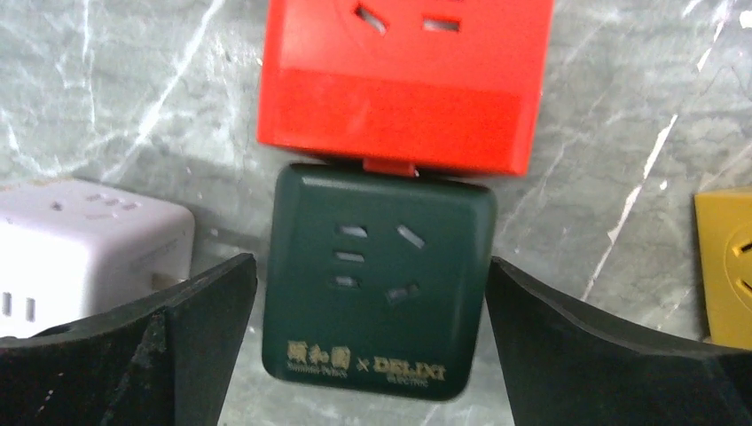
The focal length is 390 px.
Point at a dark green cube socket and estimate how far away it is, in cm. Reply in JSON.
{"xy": [379, 255], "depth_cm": 9.3}
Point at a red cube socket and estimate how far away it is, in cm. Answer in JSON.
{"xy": [403, 80], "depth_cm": 8.0}
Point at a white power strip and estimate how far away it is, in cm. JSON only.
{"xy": [95, 239], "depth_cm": 10.3}
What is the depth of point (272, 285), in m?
0.097
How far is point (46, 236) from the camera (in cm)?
10.1
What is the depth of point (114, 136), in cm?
14.8
